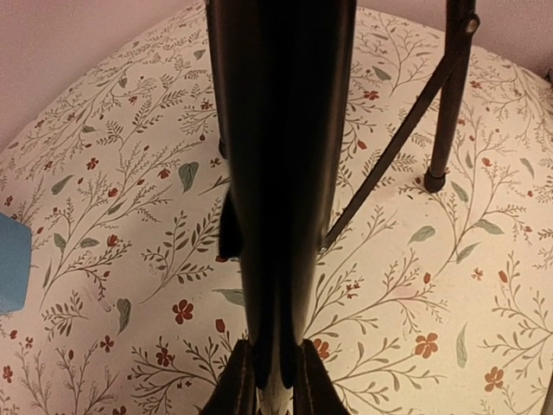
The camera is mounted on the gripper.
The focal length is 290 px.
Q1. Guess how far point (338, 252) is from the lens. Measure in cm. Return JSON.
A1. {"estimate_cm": 20.6}

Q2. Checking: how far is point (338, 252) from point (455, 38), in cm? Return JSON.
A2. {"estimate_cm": 15.6}

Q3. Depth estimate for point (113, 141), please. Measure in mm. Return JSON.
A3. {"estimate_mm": 294}

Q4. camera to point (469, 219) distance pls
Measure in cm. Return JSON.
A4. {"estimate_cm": 20.8}

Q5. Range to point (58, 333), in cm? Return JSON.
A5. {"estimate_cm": 18.3}

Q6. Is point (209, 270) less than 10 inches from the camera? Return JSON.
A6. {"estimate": true}

